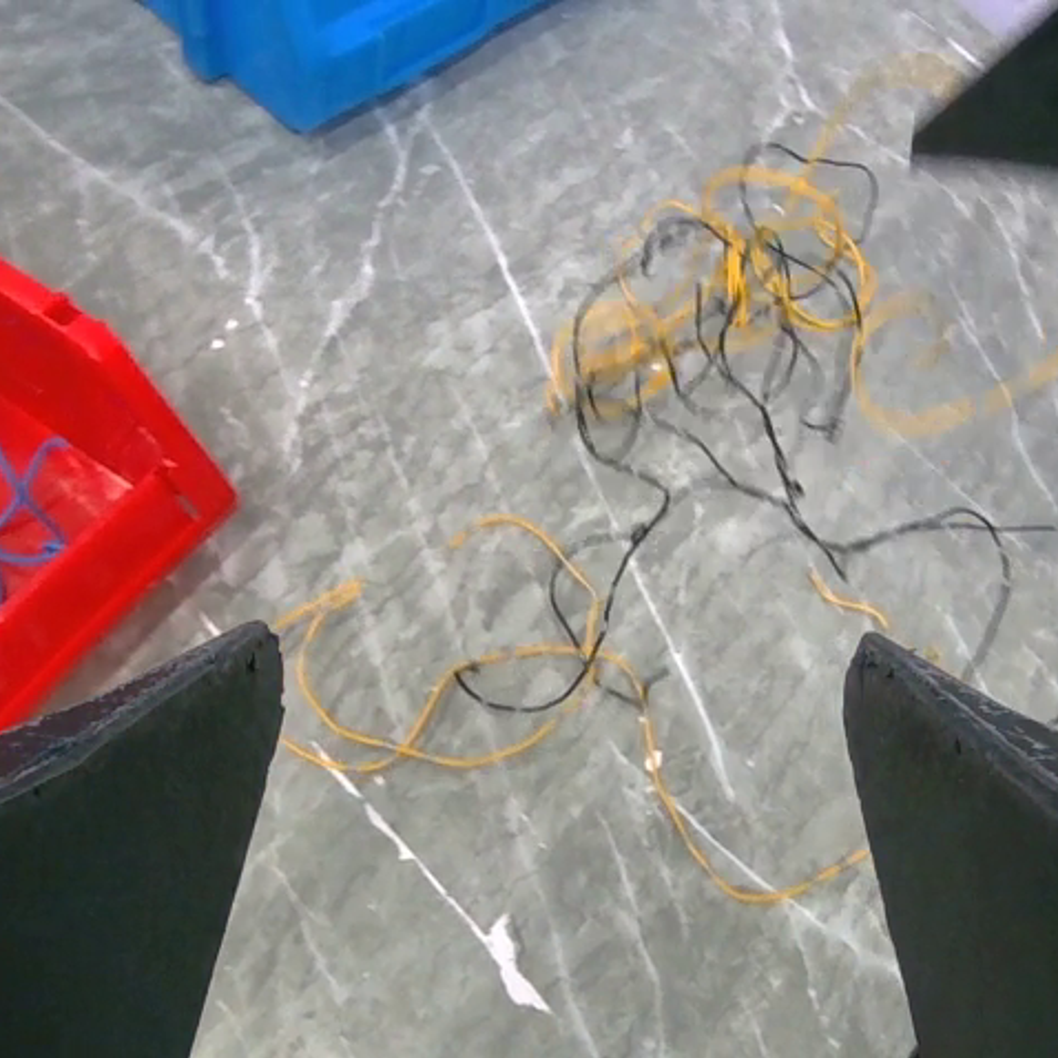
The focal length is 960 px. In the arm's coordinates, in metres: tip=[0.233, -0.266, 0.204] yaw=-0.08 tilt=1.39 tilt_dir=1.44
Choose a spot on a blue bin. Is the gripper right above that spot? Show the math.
Blue bin: at (313, 54)
Going straight down, the gripper lands at: (415, 857)
Offset right in the picture ≈ -0.077 m
Offset up in the picture ≈ 0.278 m
Picture right, in the arm's axes = (cos(yaw), sin(yaw)) = (cos(-0.08), sin(-0.08)) = (0.997, -0.080)
Picture up, in the arm's axes = (-sin(yaw), cos(yaw)) = (0.080, 0.997)
Move = offset right × picture right + offset up × picture up = -0.077 × (0.997, -0.080) + 0.278 × (0.080, 0.997) = (-0.055, 0.283) m
New position = tip + move = (0.233, -0.266) + (-0.055, 0.283) = (0.178, 0.017) m
Distance to move = √((-0.055)² + 0.283²) = 0.288 m
Lined up (within 0.02 m)? 0.288 ≥ 0.02, so no
